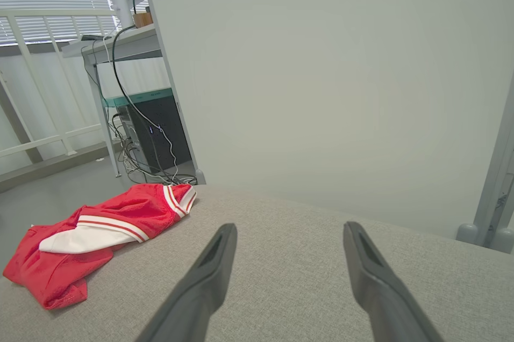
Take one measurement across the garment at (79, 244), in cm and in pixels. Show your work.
Physical size ≈ 24.3 cm
Edge pixels: (27, 288), (153, 184)
Apparent size = sqrt((153 - 27)^2 + (288 - 184)^2) = 163 px
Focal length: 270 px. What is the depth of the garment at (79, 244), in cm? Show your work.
Depth = focal length * physical size / apparent size = 270 * 24.3 / 163 = 40.3 cm
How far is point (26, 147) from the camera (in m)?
2.031
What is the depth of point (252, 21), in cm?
67.6
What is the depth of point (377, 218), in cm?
73.0
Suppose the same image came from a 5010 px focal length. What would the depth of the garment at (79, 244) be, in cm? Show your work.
Depth = focal length * physical size / apparent size = 5010 * 24.3 / 163 = 746.9 cm
